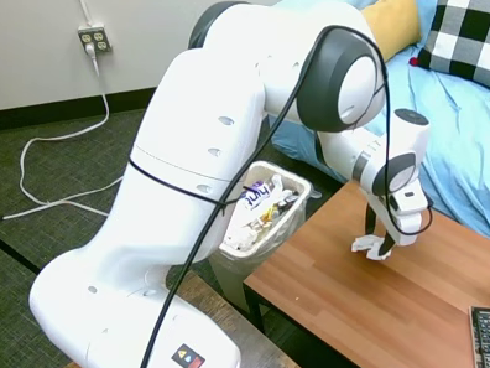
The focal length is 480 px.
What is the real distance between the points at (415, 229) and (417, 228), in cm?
0.6
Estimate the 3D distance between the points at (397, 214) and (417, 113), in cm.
19.7
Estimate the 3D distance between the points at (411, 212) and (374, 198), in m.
0.130
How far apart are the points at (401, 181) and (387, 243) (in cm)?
21.1
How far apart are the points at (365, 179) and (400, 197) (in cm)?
11.8
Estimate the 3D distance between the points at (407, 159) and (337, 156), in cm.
12.5
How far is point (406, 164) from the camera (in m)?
0.843
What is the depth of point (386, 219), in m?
1.005
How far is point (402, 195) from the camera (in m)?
0.938
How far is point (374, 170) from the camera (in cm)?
83.3
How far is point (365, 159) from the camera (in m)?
0.842
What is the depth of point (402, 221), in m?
0.936
